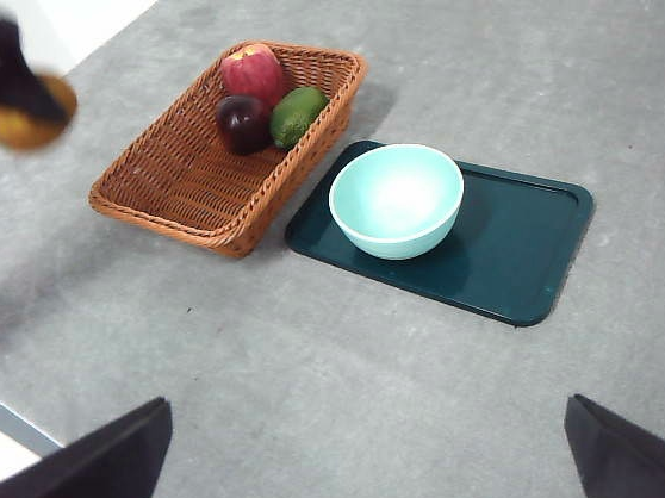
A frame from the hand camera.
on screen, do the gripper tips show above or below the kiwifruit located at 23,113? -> Below.
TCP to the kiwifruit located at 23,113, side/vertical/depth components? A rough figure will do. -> 25 cm left, then 5 cm up, then 30 cm forward.
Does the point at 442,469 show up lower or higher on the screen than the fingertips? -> Lower.
